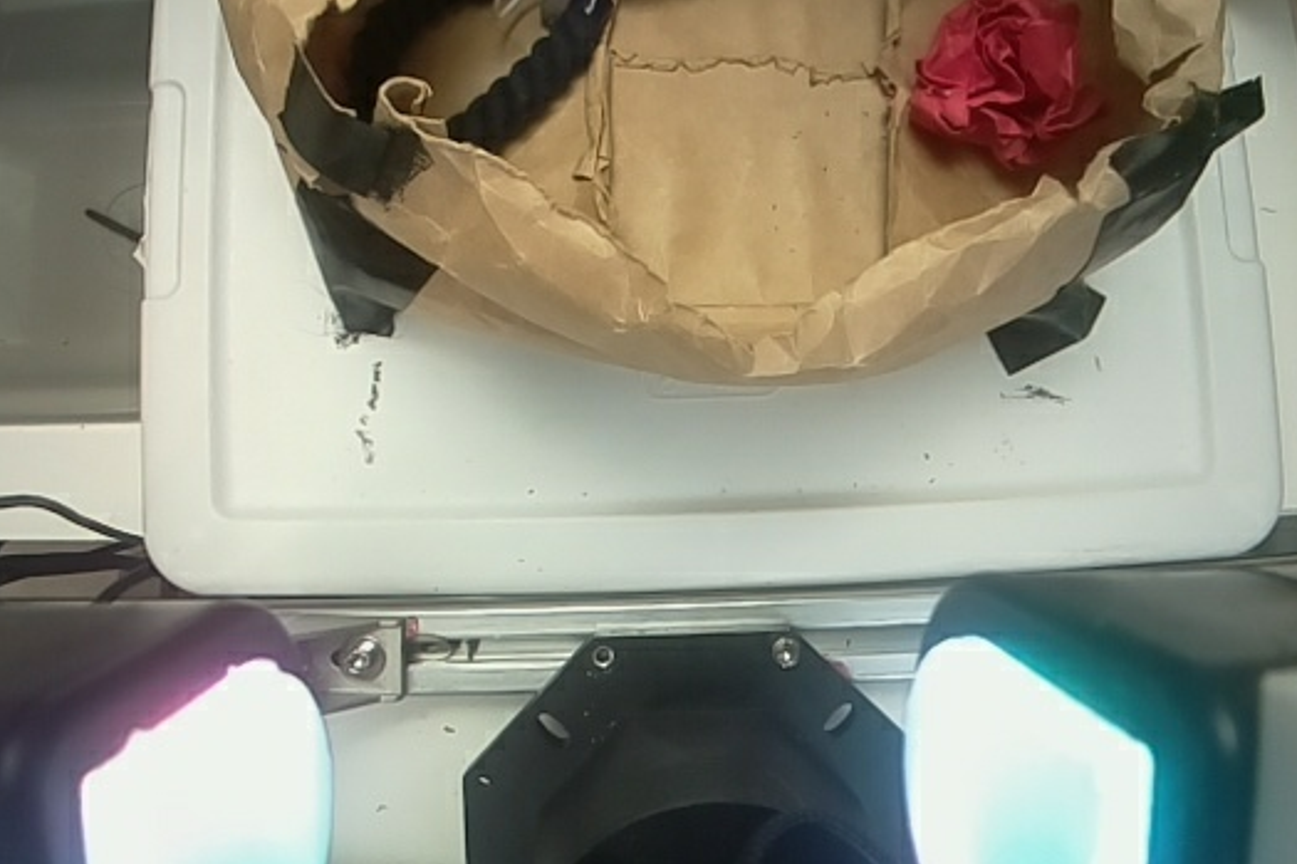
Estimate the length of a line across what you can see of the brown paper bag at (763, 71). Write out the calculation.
Physical size ≈ 22.7 cm
Edges: (243, 71), (1219, 71)
Size in the image = 1219 - 243 = 976 px
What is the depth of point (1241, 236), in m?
0.290
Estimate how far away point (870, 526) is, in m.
0.282
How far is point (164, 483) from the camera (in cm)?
29.3
